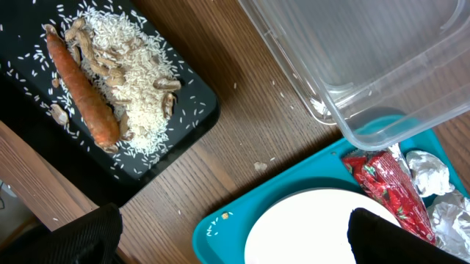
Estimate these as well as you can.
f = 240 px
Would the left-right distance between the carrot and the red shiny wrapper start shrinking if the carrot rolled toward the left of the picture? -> no
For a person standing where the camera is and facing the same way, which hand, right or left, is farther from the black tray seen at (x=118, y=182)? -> right
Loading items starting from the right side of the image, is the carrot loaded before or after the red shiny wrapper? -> after
